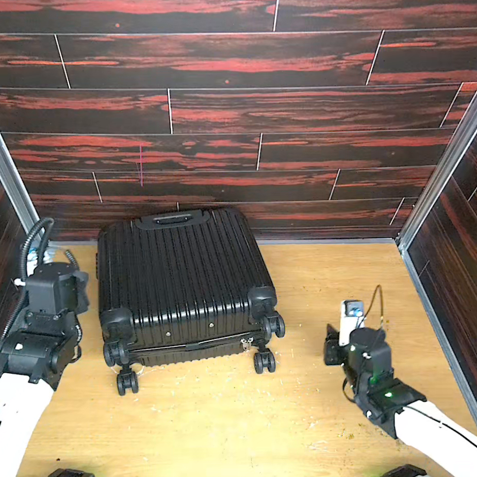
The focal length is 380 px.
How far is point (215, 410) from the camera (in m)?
0.892
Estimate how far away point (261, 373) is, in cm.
93.1
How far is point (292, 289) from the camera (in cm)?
111.1
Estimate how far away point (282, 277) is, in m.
1.140
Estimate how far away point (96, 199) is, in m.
1.115
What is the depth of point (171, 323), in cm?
79.2
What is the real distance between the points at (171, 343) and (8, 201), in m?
0.666
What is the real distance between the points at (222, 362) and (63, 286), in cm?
53.2
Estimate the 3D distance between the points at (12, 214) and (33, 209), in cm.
6.7
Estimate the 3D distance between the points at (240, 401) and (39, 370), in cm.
54.6
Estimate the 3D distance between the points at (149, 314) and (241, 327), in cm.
21.1
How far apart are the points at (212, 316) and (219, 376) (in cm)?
21.2
